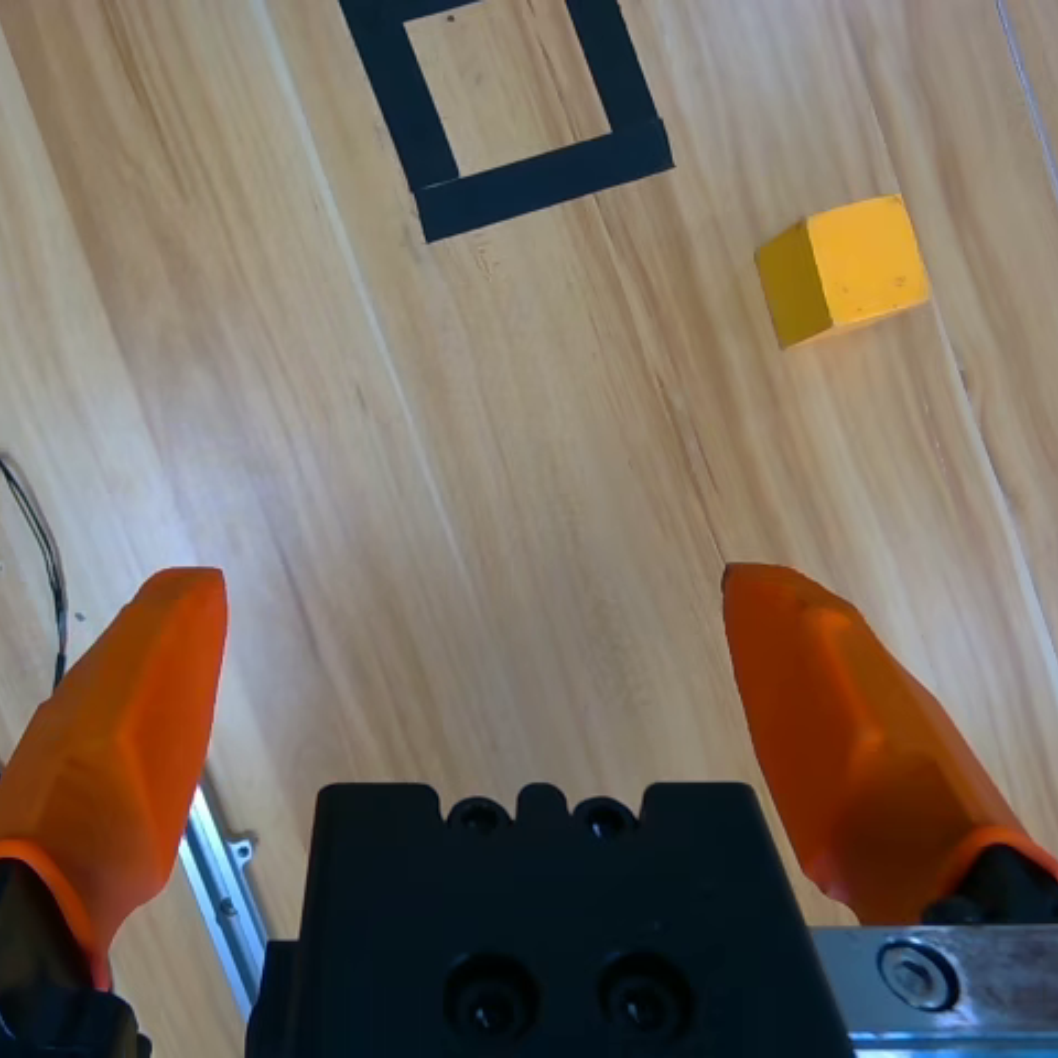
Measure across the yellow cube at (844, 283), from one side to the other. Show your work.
Physical span ≈ 4.1 cm
Edge pixels: (824, 211), (857, 326)
Span in the image = √((857 - 824)² + (326 - 211)²) = 120 px
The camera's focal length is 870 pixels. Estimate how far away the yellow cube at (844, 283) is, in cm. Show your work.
Distance from the camera = focal length · physical span / span in the image = 870 · 4.1 / 120 = 29.7 cm
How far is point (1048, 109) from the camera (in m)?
0.352
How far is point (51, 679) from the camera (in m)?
0.307
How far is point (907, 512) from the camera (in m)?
0.345
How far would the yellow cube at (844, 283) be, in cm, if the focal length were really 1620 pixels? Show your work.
Distance from the camera = focal length · physical span / span in the image = 1620 · 4.1 / 120 = 55.3 cm
